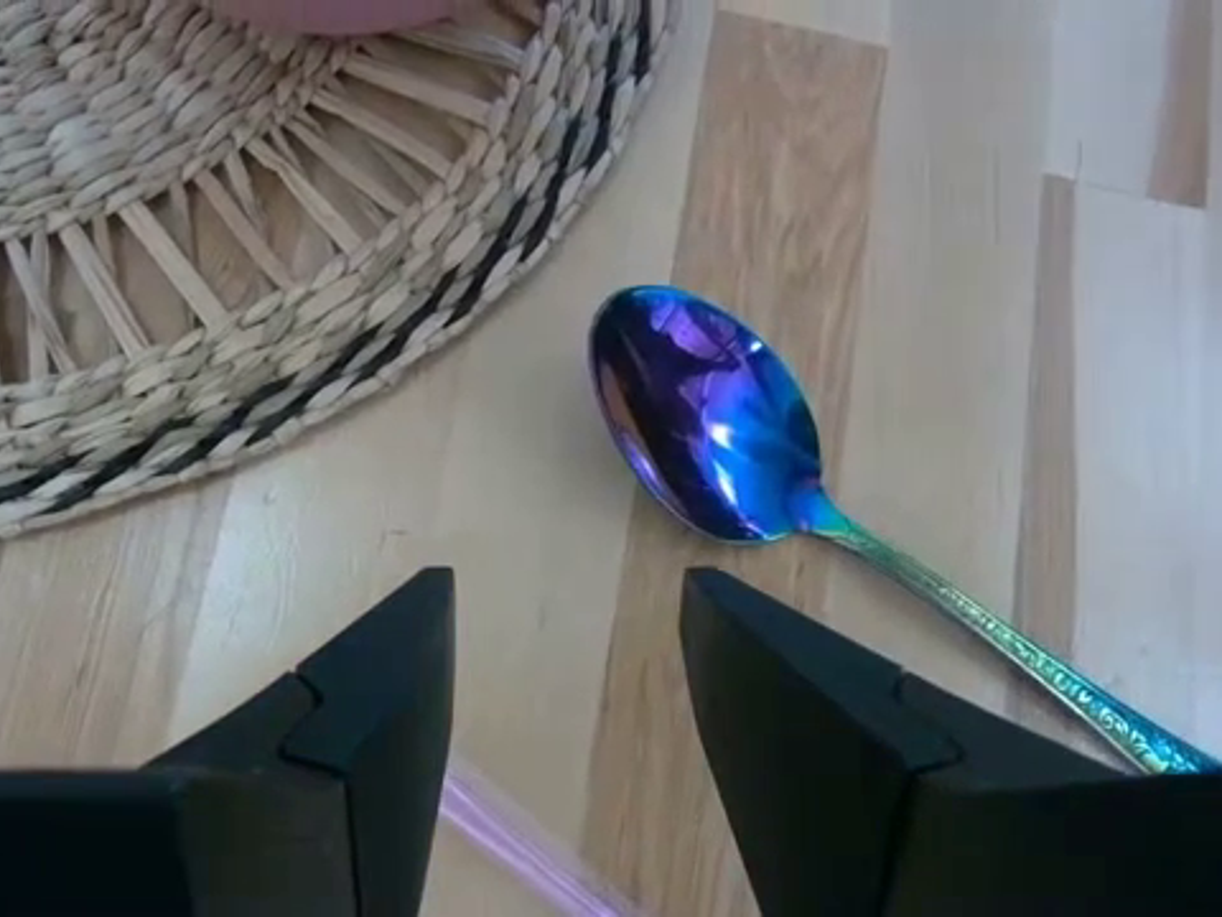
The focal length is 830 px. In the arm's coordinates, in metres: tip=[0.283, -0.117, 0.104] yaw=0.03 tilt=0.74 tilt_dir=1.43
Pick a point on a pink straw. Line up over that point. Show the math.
Pink straw: pixel (474, 811)
Where the gripper would land: (501, 675)
Gap right in the image ≈ -0.005 m
Gap up in the image ≈ -0.026 m
Image right, in the arm's axes = (cos(yaw), sin(yaw)) = (cos(0.03), sin(0.03)) = (1.000, 0.030)
Image up, in the arm's axes = (-sin(yaw), cos(yaw)) = (-0.030, 1.000)
Move = gap right × image right + gap up × image up = -0.005 × (1.000, 0.030) + (-0.026) × (-0.030, 1.000) = (-0.004, -0.026) m
New position = tip + move = (0.283, -0.117) + (-0.004, -0.026) = (0.279, -0.143) m
Distance to move = √((-0.004)² + (-0.026)²) = 0.026 m
Lined up before the move (within 0.02 m)? 0.026 ≥ 0.02, so no
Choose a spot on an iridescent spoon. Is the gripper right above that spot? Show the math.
Iridescent spoon: pixel (711, 424)
Where the gripper would land: (501, 675)
Gap right in the image ≈ 0.037 m
Gap up in the image ≈ 0.046 m
Image right, in the arm's axes = (cos(yaw), sin(yaw)) = (cos(0.03), sin(0.03)) = (1.000, 0.030)
Image up, in the arm's axes = (-sin(yaw), cos(yaw)) = (-0.030, 1.000)
Move = gap right × image right + gap up × image up = 0.037 × (1.000, 0.030) + 0.046 × (-0.030, 1.000) = (0.036, 0.047) m
New position = tip + move = (0.283, -0.117) + (0.036, 0.047) = (0.319, -0.070) m
Distance to move = √(0.036² + 0.047²) = 0.059 m
Lined up (within 0.02 m)? 0.059 ≥ 0.02, so no
